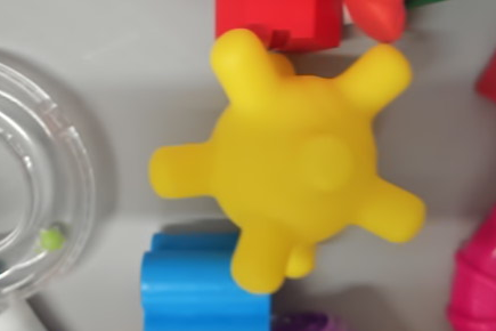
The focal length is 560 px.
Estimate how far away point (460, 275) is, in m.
0.195
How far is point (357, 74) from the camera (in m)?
0.156
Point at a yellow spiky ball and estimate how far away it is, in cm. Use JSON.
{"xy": [301, 162], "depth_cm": 13.9}
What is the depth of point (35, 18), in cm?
18.7
